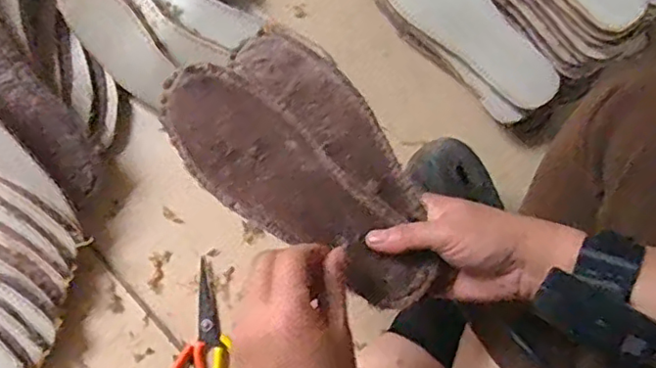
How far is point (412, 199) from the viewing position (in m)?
0.438

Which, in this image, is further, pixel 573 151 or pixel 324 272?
pixel 573 151

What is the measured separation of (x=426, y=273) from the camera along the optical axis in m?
0.434

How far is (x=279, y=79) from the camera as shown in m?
0.460

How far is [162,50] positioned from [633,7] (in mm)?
487

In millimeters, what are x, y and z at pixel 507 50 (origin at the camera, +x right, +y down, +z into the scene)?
(191, -142, 637)

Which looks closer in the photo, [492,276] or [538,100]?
[492,276]

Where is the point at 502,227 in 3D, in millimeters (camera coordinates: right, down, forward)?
(120, 30, 411)

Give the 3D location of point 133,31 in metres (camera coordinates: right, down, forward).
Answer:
(-0.210, -0.164, 0.646)

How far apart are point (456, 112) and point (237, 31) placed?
26.2 centimetres

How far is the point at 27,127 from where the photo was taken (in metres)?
0.623

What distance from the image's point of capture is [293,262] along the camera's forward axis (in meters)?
0.374

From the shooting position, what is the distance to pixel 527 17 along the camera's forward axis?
2.164ft

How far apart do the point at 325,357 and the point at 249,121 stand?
182 millimetres

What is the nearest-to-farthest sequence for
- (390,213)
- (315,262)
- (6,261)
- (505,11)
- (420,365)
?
(315,262), (390,213), (420,365), (6,261), (505,11)

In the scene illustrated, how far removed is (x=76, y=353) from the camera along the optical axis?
2.084 ft

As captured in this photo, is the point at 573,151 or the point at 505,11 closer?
the point at 573,151

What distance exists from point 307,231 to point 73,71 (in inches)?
16.05

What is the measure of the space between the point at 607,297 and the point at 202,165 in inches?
11.44

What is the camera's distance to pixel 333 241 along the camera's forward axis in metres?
0.438

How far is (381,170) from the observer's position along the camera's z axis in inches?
17.32

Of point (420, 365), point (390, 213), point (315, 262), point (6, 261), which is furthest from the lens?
point (6, 261)

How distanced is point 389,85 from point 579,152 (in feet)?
0.993
